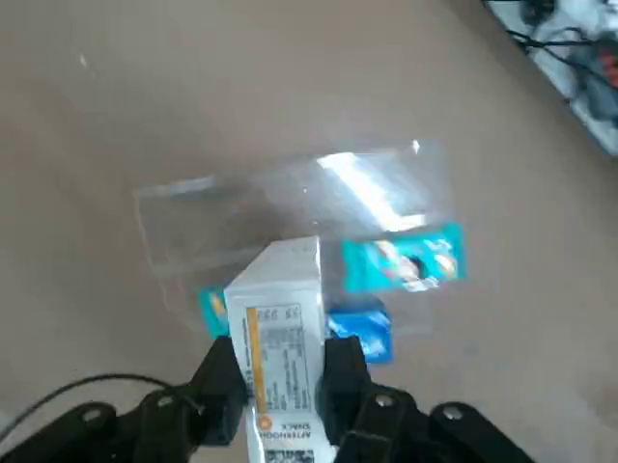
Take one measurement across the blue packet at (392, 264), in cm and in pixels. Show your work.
Real size ≈ 12.0 cm
Opposite edges: (346, 272), (463, 252)
Size in pixels = √((463 - 346)² + (272 - 252)²) = 119 px
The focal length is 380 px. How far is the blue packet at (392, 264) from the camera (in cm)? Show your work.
Depth = focal length × real size / size in pixels = 380 × 12.0 / 119 = 38.3 cm
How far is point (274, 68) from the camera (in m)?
0.473
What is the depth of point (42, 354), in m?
0.529
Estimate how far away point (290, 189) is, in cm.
49.4
